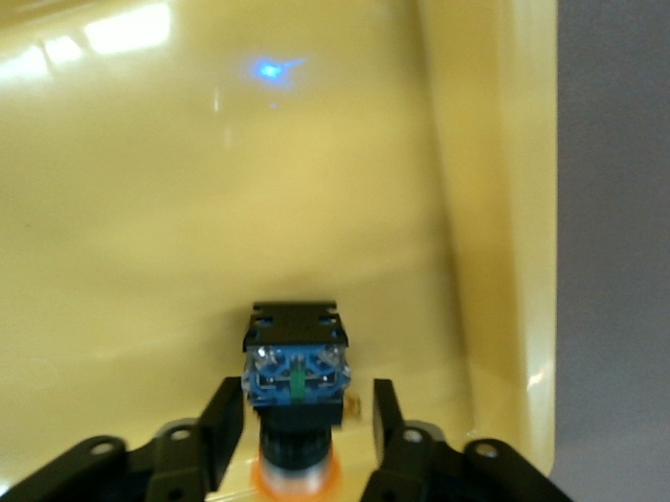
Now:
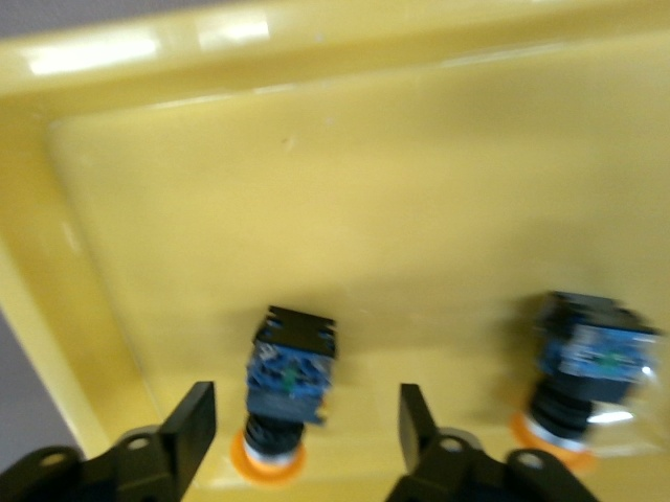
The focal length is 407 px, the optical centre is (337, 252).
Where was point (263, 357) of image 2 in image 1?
moved
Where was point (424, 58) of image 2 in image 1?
out of view
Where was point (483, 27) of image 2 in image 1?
out of view
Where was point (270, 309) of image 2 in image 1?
moved
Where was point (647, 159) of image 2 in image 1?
[296, 136]
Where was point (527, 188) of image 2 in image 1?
[162, 194]
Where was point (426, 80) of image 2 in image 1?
out of view
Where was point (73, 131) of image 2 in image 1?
out of view
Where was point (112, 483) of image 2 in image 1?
on the gripper
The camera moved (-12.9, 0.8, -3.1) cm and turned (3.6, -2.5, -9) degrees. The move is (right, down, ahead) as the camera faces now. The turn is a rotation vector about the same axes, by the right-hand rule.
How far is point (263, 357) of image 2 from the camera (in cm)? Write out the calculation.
In image 1: it moved, so can't triangulate
Depth ≈ 17.3 cm
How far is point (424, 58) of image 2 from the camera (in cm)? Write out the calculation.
In image 1: out of view, so can't triangulate
Depth ≈ 14.6 cm
